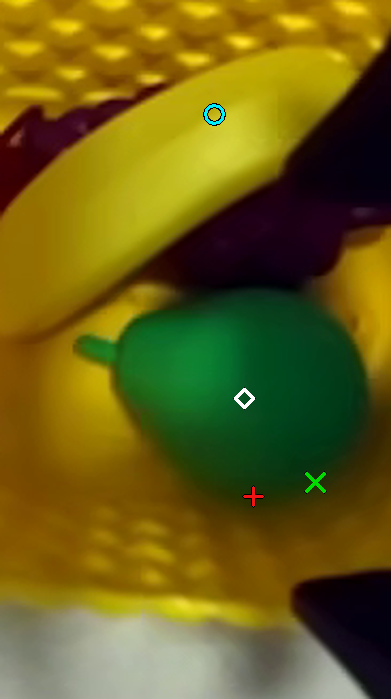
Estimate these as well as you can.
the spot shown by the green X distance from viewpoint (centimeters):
22.3
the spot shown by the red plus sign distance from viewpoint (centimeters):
22.2
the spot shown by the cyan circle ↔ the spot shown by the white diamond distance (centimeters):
7.2
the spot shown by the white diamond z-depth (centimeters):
21.1
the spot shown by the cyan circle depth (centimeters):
20.3
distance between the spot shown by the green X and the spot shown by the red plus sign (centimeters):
1.7
